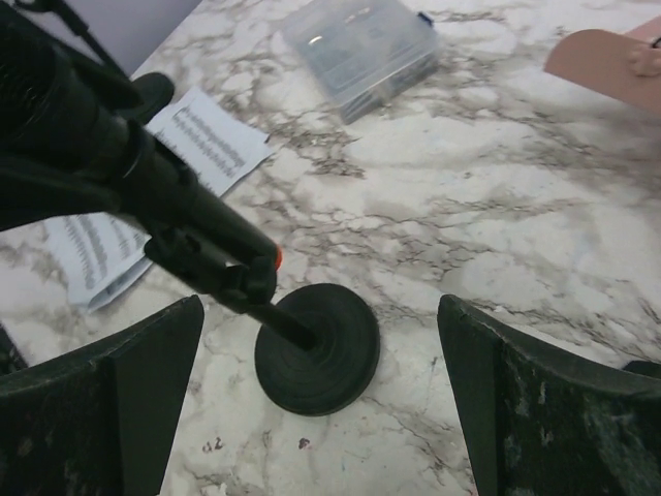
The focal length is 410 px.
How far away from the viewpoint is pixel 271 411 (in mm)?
341

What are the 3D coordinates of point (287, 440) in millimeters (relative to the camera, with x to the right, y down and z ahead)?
(-37, 153, 324)

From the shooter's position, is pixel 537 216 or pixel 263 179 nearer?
pixel 537 216

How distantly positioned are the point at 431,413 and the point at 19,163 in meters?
0.284

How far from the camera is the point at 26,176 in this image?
14.3 cm

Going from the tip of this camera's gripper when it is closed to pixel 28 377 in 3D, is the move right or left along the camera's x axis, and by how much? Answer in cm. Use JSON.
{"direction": "left", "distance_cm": 5.5}

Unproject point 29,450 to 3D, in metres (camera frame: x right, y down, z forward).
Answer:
(-0.050, 0.033, 0.066)

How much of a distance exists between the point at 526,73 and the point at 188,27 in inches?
23.85

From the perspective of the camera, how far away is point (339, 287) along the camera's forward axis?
1.186ft

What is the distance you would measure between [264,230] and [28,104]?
30.2 centimetres

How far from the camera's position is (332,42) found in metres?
0.489

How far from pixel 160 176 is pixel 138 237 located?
1.161ft

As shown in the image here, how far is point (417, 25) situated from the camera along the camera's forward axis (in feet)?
1.458

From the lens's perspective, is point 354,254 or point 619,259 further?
point 354,254

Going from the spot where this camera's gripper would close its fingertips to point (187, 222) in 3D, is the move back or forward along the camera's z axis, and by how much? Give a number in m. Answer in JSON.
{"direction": "forward", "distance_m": 0.053}

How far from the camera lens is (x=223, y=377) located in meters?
0.371

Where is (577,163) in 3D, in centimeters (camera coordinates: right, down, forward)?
(21.2, -7.6, 34.7)

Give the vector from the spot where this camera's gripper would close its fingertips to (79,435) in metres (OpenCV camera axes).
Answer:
(-0.044, 0.017, -0.070)

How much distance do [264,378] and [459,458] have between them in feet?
0.539

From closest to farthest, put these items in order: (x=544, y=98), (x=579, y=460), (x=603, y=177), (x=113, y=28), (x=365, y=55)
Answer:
(x=579, y=460), (x=603, y=177), (x=544, y=98), (x=365, y=55), (x=113, y=28)

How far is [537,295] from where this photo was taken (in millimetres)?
309

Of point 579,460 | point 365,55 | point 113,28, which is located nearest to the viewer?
point 579,460

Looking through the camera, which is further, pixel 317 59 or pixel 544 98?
pixel 317 59

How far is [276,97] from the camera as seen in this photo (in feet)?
1.771

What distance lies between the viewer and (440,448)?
28.4cm

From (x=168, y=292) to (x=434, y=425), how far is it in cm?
30.7

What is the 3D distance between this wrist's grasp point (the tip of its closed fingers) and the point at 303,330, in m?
0.179
